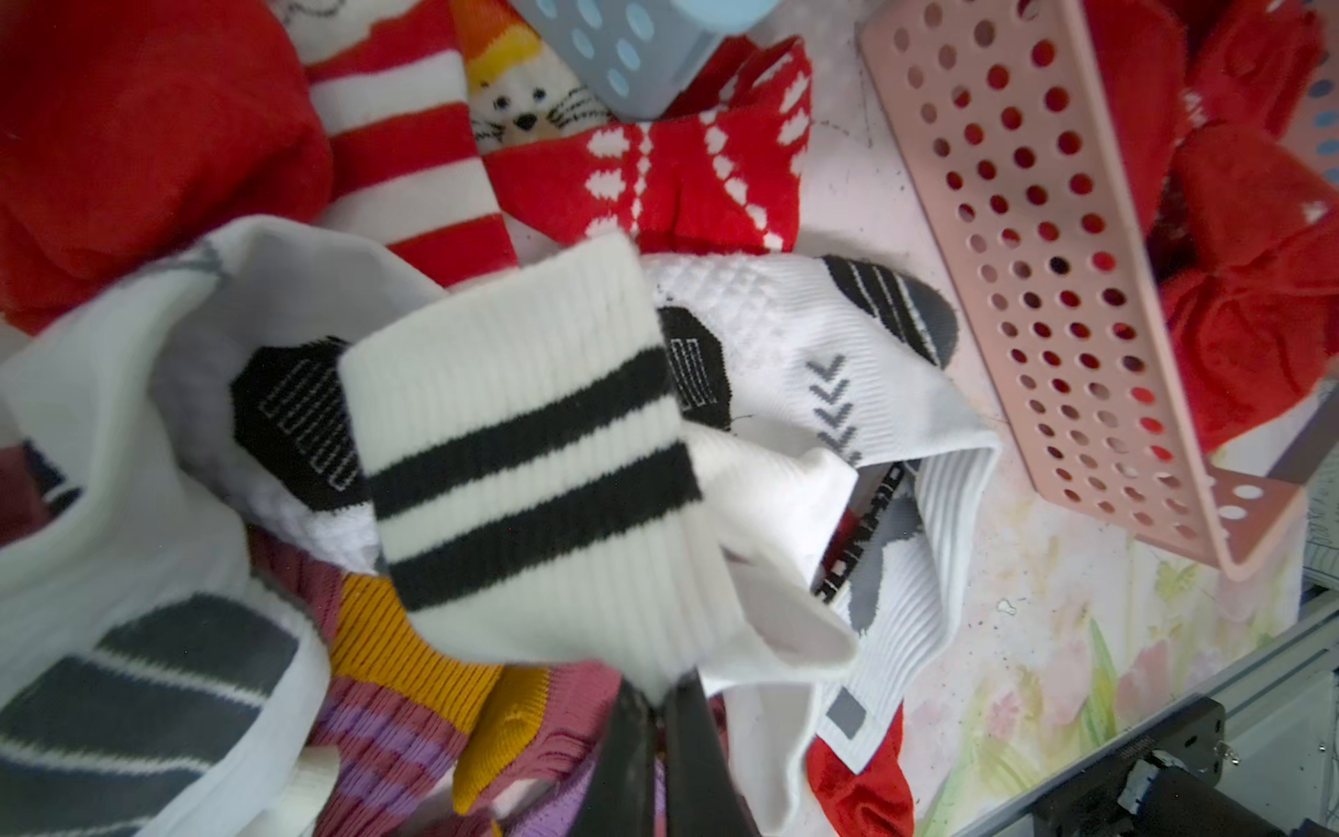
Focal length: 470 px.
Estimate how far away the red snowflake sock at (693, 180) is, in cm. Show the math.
Actual size: about 10.5 cm
Edge pixels: (548, 236), (807, 137)
Apparent size = sqrt((807 - 548)^2 + (236 - 137)^2) = 277 px
Distance from the camera = focal length * actual size / apparent size = 470 * 10.5 / 277 = 17.8 cm
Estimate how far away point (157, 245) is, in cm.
11.0
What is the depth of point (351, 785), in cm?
17.2
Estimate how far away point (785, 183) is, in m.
0.184
